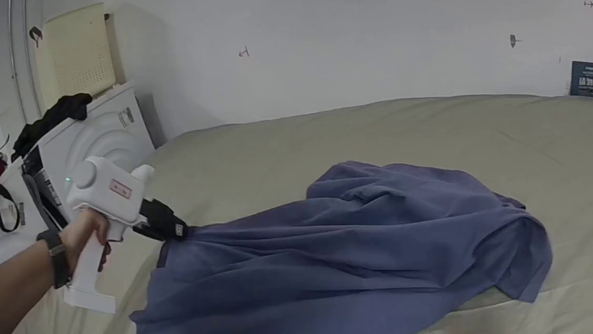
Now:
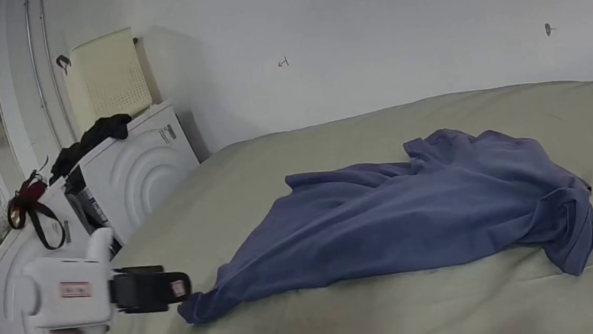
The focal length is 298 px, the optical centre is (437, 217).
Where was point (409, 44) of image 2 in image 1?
[369, 45]
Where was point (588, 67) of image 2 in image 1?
[551, 82]
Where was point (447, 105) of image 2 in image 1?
[398, 111]
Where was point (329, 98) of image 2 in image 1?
[285, 93]
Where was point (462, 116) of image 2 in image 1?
[408, 126]
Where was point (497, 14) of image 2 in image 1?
[462, 22]
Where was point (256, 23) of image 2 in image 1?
[221, 10]
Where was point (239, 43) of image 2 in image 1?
[204, 30]
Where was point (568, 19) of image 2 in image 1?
[534, 33]
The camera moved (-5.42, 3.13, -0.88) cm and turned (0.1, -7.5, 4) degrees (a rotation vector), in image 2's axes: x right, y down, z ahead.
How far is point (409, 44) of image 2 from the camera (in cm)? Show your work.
Same point in image 1: (369, 45)
Lens distortion: too large to triangulate
Depth by eye ≈ 90.9 cm
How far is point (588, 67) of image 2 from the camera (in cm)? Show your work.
Same point in image 1: (551, 82)
Lens distortion: too large to triangulate
Depth by eye ≈ 89.8 cm
